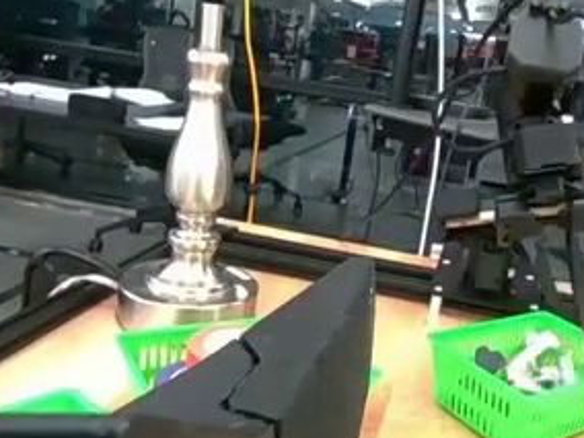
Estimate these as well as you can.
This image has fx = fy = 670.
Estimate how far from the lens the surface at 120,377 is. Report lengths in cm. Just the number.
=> 54.9
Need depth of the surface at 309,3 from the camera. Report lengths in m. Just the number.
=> 3.488
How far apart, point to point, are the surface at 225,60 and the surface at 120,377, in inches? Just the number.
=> 10.9
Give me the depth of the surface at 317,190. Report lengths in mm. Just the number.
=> 3644
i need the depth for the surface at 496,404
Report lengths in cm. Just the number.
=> 47.6
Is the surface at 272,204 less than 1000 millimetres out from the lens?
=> no
